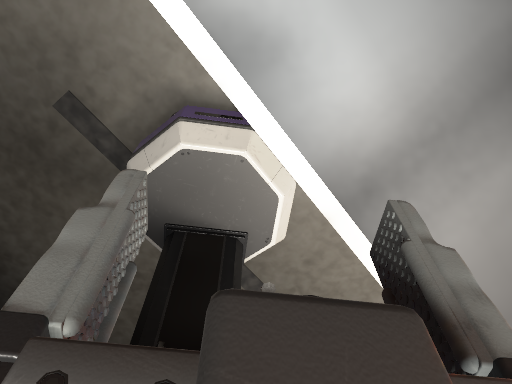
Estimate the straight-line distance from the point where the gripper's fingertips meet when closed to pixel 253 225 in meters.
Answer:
0.98

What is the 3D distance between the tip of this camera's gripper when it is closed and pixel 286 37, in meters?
0.28

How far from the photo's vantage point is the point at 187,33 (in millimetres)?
380

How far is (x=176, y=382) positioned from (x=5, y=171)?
1.53 metres

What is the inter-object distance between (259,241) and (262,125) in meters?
0.77

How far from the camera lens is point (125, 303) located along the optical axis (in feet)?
5.39

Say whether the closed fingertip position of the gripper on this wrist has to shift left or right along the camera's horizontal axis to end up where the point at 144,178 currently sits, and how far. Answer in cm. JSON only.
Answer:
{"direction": "left", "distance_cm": 4.6}

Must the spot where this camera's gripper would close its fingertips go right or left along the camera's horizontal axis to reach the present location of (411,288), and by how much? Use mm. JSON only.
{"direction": "right", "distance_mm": 47}

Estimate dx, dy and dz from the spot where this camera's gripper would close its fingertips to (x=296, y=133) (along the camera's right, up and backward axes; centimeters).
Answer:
(4.2, 7.5, -27.3)

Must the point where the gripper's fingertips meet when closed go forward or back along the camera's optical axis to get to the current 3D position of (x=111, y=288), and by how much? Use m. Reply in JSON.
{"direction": "back", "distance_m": 0.042}

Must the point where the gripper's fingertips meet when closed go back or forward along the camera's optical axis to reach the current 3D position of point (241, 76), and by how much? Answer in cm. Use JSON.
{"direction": "forward", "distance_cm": 24.3}

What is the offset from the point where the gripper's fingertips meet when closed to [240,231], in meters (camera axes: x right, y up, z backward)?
(-0.050, -0.109, -0.989)

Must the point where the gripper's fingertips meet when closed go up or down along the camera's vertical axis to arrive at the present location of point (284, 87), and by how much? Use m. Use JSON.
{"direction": "up", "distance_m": 0.119}

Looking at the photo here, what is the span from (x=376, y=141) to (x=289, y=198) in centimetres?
70.6

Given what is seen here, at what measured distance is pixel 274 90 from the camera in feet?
1.34

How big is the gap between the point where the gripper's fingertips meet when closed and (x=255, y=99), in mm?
277

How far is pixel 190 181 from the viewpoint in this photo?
3.492 ft

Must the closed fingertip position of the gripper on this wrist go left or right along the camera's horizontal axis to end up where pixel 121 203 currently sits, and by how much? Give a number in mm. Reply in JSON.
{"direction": "left", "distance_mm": 48}

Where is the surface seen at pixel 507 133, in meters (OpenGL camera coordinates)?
(0.281, 0.065, -0.430)

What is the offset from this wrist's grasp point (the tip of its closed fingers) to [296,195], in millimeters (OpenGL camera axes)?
(141, -3, -1216)
